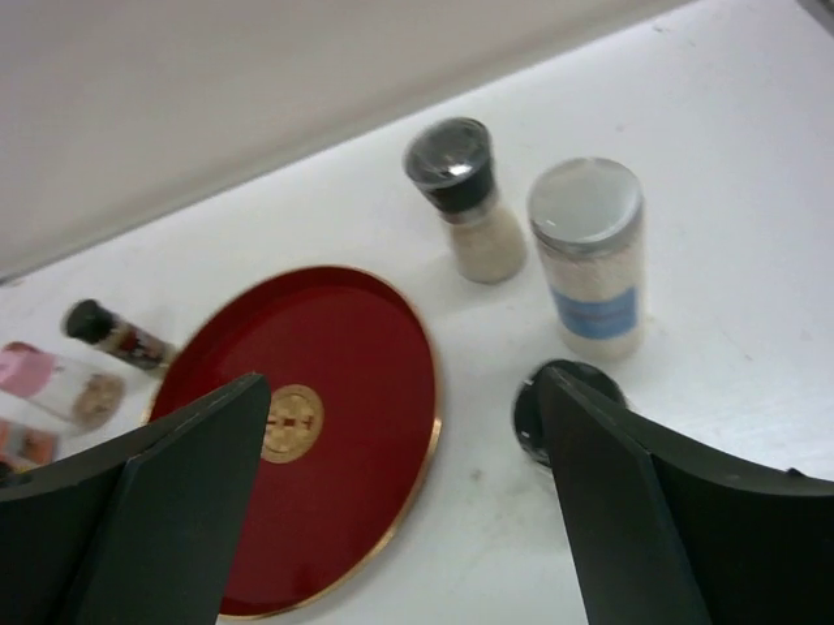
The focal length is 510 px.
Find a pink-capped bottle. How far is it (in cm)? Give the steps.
Pixel: (71, 389)
Opposite edges: (47, 411), (67, 359)
Apparent span = sqrt((67 - 47)^2 + (411 - 359)^2) = 56 px
True span ≈ 5.6 cm
Depth = focal length * true span / apparent span = 510 * 5.6 / 56 = 51.0 cm
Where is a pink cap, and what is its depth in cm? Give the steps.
Pixel: (24, 367)
Opposite edges: (14, 393), (31, 348)
Apparent span = sqrt((31 - 14)^2 + (393 - 348)^2) = 48 px
True span ≈ 4.5 cm
Depth = focal length * true span / apparent span = 510 * 4.5 / 48 = 47.8 cm
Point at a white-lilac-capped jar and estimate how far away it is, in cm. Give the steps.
Pixel: (587, 202)
Opposite edges: (541, 259), (643, 259)
Apparent span = 643 - 541 = 102 px
True span ≈ 5.6 cm
Depth = focal length * true span / apparent span = 510 * 5.6 / 102 = 28.0 cm
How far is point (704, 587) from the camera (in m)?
0.065
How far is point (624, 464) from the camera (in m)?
0.087
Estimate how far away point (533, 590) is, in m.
0.321
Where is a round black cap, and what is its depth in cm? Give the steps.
Pixel: (87, 322)
Opposite edges: (71, 310), (106, 337)
Apparent span = sqrt((106 - 71)^2 + (337 - 310)^2) = 44 px
True span ≈ 4.1 cm
Depth = focal length * true span / apparent span = 510 * 4.1 / 44 = 47.5 cm
